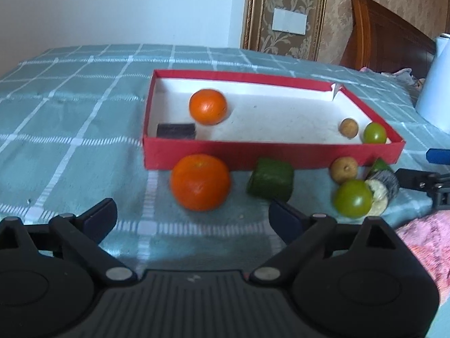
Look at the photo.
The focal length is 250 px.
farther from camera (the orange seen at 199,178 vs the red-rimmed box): The red-rimmed box.
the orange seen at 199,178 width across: 43 millimetres.
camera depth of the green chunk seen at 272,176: 182 millimetres.
